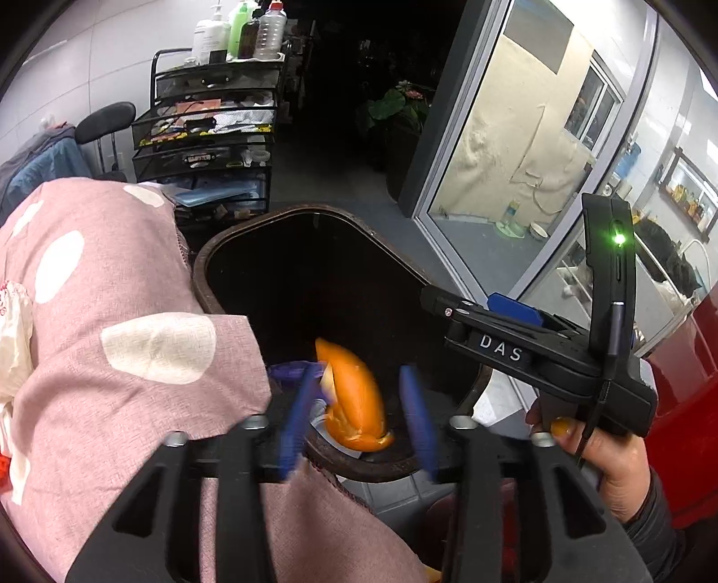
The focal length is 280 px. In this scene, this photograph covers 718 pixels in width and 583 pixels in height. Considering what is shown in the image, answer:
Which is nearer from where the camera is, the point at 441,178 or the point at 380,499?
the point at 380,499

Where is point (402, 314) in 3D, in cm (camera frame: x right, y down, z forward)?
(5.4, 1.7, 34.6)

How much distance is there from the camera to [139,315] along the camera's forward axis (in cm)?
13.7

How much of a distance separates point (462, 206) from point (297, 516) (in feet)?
5.847

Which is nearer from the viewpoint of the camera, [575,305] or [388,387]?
[388,387]

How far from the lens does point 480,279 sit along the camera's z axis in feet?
4.342

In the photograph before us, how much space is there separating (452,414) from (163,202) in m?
0.411

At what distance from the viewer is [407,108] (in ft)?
5.644

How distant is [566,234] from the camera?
72.5cm

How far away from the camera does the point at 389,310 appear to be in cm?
35.9

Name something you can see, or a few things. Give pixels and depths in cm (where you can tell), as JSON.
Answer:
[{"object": "glass sliding door", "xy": [515, 157]}, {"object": "dark brown trash bin", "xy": [224, 250], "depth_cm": 27.6}, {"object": "black mesh shelf cart", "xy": [210, 130]}, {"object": "orange peel", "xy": [354, 398]}, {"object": "pink spotted cloth", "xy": [112, 314]}]

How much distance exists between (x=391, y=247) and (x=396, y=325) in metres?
0.104

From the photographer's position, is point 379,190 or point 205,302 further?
point 379,190

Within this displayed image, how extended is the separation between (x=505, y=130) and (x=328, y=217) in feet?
4.967

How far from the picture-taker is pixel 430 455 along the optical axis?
68 millimetres

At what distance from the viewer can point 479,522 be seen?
0.040m

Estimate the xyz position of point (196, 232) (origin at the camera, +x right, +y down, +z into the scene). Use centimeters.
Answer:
(-39.4, -16.6, 57.0)

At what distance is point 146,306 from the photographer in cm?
14.9
